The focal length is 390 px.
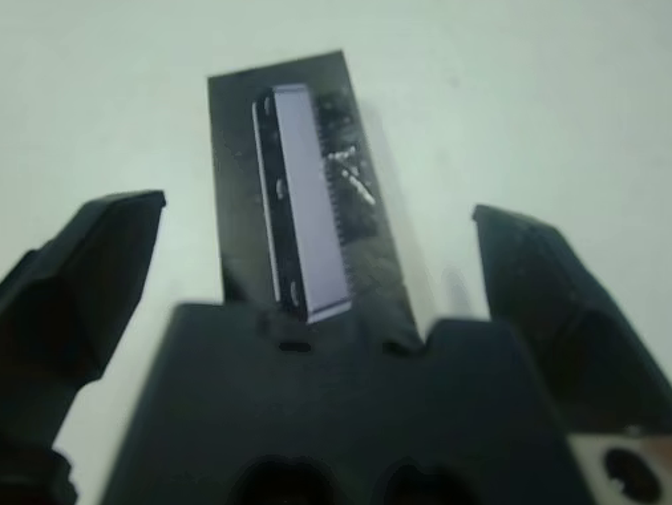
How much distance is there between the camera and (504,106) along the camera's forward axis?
0.160 m

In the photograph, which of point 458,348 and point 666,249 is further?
point 666,249

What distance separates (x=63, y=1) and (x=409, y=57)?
20.0 cm

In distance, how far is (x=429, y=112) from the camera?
16.2 cm

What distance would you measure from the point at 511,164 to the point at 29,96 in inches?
8.83

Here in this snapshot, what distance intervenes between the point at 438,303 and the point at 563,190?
0.063m

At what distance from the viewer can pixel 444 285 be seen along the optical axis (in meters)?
0.133

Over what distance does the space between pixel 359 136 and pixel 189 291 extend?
0.083m

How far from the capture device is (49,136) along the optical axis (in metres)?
0.173

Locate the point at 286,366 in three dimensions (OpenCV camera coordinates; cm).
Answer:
(-0.6, 1.4, 5.0)

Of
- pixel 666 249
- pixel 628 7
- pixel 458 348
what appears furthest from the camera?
pixel 628 7

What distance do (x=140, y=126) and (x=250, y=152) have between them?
69 millimetres

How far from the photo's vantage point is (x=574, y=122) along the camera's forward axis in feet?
0.506

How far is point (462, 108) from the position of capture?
16.1cm

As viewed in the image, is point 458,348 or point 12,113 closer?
point 458,348

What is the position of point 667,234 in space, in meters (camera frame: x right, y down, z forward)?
(0.110, -0.006, 0.134)

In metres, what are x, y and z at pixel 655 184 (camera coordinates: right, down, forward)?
(0.112, -0.024, 0.141)

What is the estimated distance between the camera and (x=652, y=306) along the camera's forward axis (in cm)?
12.6

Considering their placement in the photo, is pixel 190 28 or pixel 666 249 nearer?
pixel 666 249

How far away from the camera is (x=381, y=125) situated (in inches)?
6.32

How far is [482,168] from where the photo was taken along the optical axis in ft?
0.492

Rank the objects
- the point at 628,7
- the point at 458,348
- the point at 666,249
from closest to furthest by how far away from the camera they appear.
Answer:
the point at 458,348 < the point at 666,249 < the point at 628,7

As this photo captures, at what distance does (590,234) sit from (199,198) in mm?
143
